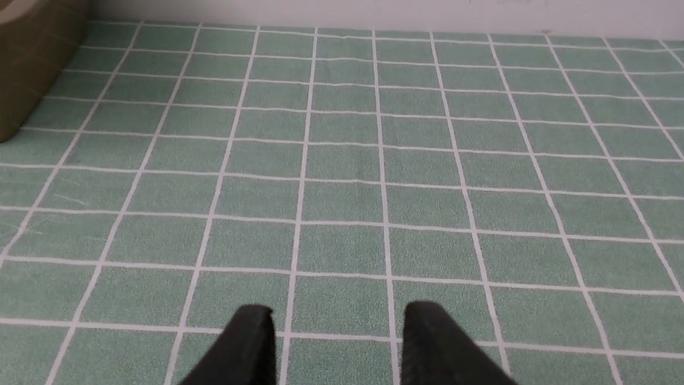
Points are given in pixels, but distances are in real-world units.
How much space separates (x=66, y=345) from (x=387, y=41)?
0.370 metres

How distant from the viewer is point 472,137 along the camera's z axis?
1.516 feet

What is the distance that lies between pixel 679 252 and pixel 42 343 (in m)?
0.325

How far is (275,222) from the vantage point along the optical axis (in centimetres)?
38.4

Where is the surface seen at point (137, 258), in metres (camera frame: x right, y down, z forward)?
(-0.107, 0.034, 0.358)

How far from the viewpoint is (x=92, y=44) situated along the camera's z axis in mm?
557

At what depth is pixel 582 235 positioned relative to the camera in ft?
1.264

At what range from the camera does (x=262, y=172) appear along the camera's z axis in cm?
42.4

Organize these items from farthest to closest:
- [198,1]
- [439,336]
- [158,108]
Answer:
[198,1]
[158,108]
[439,336]

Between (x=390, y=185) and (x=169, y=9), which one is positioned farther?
(x=169, y=9)

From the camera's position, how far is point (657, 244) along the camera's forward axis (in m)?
0.382

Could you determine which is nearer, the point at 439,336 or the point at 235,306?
the point at 439,336

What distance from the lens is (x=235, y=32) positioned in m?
0.585

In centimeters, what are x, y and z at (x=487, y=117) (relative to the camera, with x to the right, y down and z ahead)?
(10.1, -5.2, 48.3)

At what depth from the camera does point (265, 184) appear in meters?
0.414

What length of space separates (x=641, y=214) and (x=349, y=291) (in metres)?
0.180

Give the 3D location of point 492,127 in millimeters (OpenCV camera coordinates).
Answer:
(103, -44, 474)

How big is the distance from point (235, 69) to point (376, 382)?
30.7cm

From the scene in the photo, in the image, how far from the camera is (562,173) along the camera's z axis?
0.432 meters

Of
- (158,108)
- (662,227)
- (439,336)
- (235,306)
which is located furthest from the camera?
(158,108)

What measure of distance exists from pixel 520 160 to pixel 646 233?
8.7 centimetres

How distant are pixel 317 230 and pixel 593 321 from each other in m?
0.146

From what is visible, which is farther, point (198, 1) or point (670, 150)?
point (198, 1)
